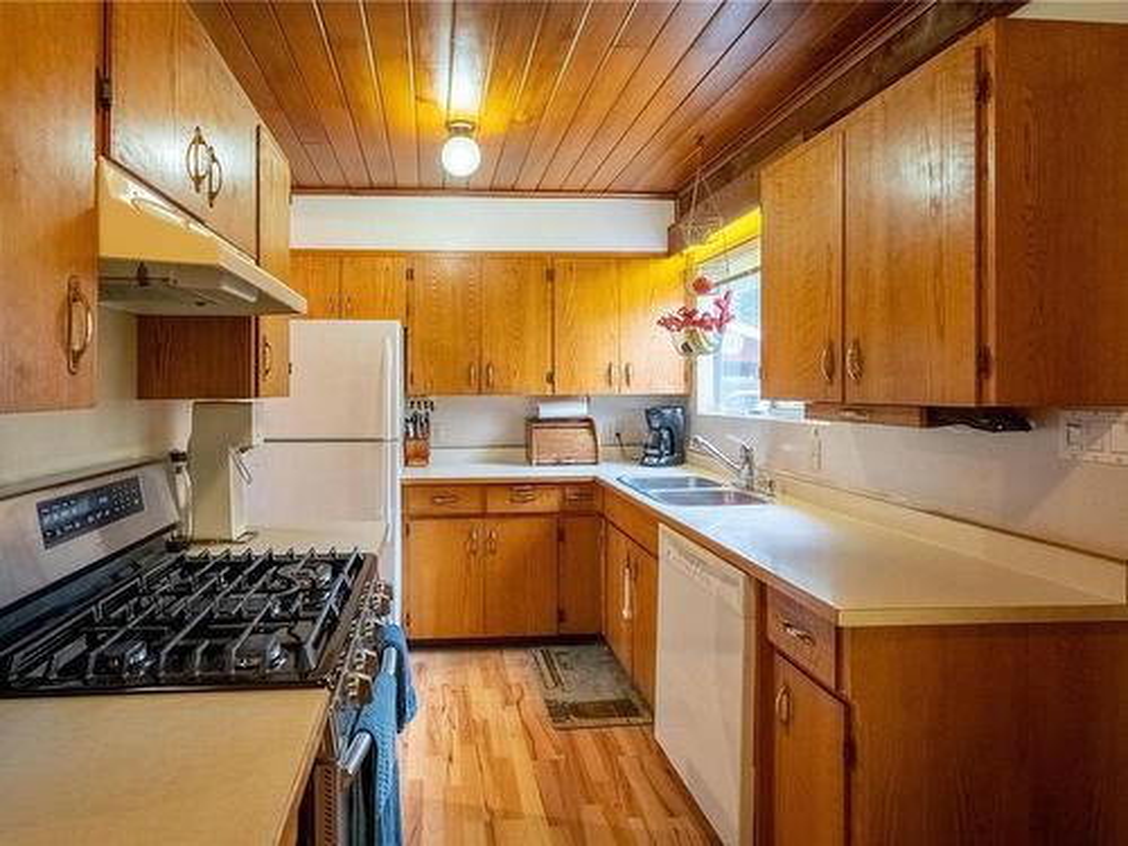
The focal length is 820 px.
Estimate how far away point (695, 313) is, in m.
3.135
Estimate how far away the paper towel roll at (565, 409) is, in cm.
450.8
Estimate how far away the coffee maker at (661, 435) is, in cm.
427.3
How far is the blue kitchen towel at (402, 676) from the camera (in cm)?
196.1
